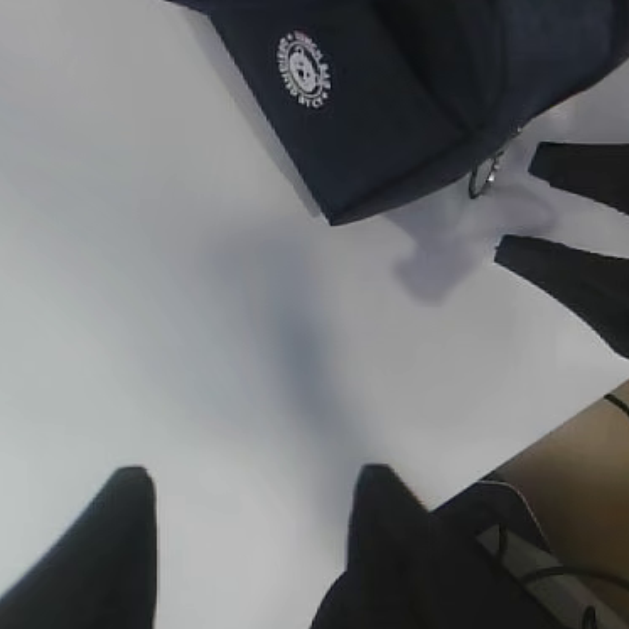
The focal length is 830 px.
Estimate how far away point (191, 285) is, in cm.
42.5
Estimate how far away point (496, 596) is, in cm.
8.4
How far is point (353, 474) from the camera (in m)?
0.434
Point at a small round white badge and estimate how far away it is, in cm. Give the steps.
Location: (306, 66)
Edge pixels: (291, 32), (317, 109)
Size in pixels = √((317 − 291)² + (109 − 32)²) = 81 px
Actual size ≈ 3.5 cm
Distance = focal length × actual size / size in pixels = 830 × 3.5 / 81 = 35.9 cm
